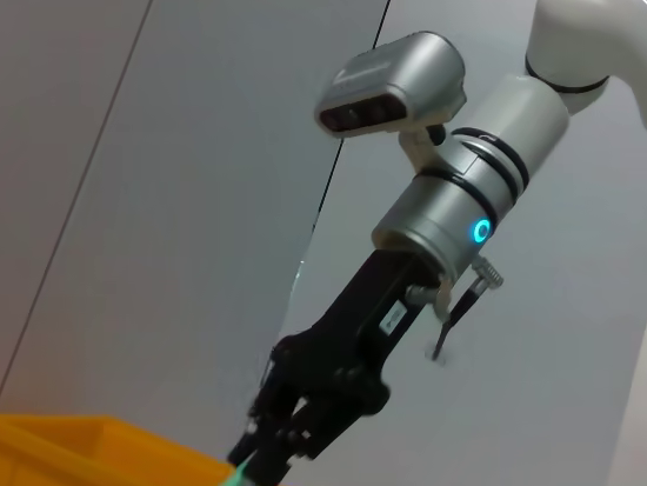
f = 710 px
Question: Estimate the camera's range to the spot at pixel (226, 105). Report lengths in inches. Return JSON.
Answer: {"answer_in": 26.8}

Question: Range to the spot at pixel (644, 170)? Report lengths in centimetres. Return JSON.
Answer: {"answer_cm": 81.2}

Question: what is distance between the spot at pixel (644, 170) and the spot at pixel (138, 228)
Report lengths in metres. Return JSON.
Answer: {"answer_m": 0.560}

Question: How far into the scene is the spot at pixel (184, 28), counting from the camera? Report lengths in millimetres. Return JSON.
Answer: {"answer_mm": 599}

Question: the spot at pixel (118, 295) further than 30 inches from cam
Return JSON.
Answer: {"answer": false}

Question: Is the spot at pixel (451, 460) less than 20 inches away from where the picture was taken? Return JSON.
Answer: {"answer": false}

